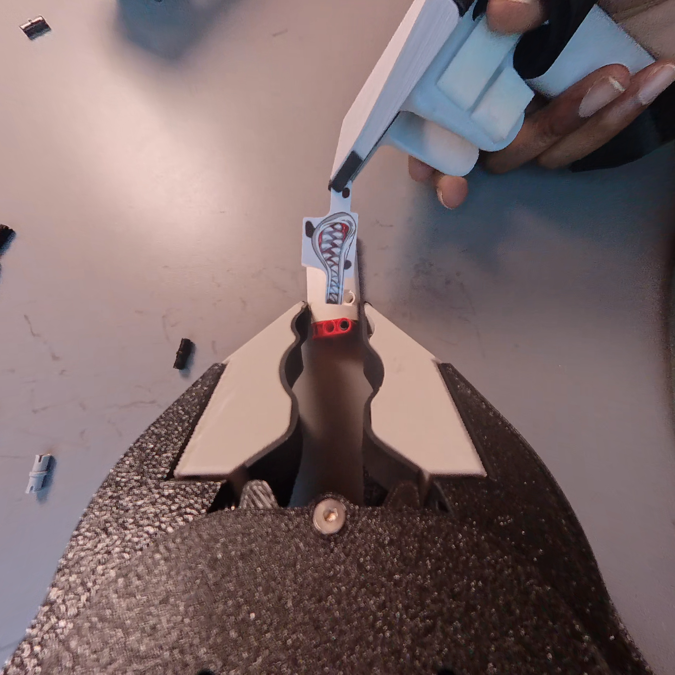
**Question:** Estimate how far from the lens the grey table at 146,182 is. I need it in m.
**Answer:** Around 0.170 m

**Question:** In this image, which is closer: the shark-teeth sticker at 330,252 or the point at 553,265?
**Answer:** The shark-teeth sticker at 330,252

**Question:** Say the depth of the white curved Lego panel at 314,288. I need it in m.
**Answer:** Around 0.145 m

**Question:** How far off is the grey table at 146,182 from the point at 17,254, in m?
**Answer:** Around 0.080 m

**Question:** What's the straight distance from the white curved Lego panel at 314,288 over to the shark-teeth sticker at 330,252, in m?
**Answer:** Around 0.023 m

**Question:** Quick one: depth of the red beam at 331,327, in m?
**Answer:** Around 0.141 m

